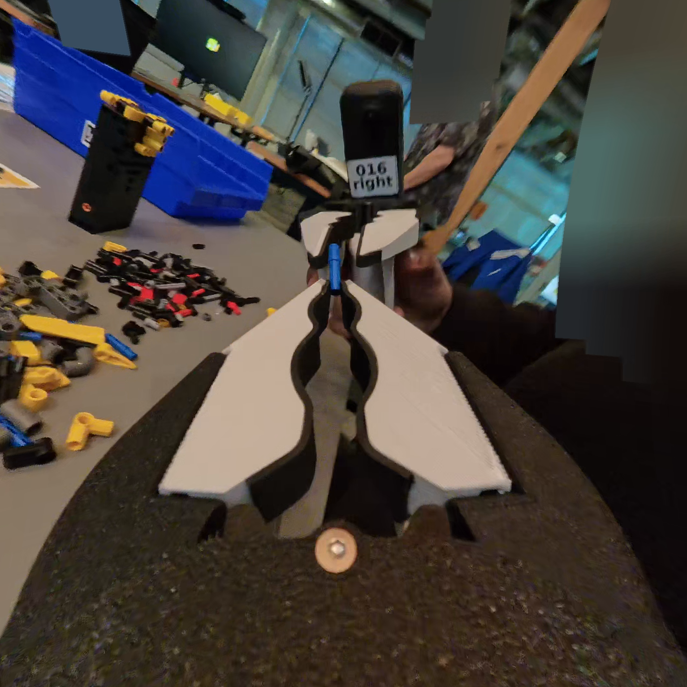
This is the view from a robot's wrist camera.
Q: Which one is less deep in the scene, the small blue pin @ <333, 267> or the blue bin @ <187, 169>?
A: The small blue pin
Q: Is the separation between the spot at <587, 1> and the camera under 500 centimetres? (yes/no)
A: Yes
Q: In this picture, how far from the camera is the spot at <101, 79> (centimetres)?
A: 39.8 centimetres
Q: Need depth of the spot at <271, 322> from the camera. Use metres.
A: 0.107 metres
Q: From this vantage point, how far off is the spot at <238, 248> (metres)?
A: 0.484 metres
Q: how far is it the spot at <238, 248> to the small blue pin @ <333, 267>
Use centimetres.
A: 37.8 centimetres
